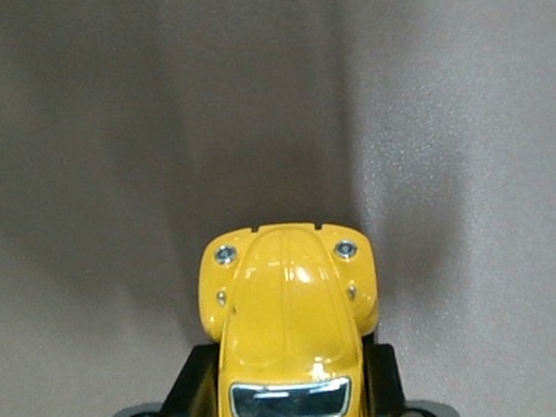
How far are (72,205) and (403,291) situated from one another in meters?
0.10

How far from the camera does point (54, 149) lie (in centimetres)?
16.2

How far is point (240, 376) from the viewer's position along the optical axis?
0.435ft

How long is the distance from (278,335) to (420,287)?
0.05m

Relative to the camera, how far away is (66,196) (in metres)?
0.17

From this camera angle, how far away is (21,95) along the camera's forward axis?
6.24 inches

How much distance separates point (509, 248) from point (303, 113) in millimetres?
71

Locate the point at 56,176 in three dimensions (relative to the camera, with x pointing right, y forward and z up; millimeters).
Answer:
(-61, 164, 9)

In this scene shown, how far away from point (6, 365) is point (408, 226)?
0.13 metres

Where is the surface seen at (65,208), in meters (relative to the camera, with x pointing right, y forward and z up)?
(-0.060, 0.166, 0.000)

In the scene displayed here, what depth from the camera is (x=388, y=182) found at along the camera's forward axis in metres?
0.16

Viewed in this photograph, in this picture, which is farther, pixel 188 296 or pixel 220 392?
pixel 188 296

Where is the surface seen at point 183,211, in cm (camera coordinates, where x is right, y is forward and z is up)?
(-2.6, 16.4, -0.1)

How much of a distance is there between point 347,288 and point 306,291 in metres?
0.01

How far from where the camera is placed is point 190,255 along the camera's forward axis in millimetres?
167

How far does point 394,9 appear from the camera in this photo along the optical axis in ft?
0.48

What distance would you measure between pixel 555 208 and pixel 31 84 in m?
0.15

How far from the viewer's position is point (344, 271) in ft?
0.47

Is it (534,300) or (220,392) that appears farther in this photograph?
(534,300)

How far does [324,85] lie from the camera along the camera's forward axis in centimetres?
15.2
